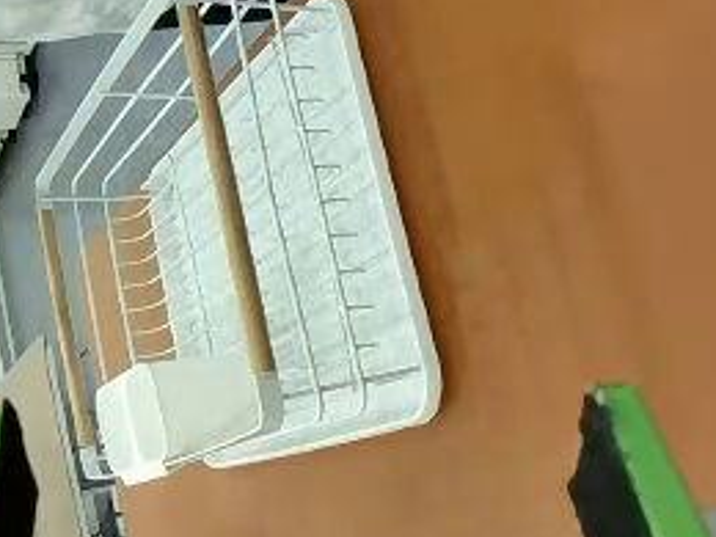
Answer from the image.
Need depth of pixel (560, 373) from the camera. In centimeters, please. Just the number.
58.1

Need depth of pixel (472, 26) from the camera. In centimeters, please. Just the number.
62.5

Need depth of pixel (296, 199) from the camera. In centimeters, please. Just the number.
84.0

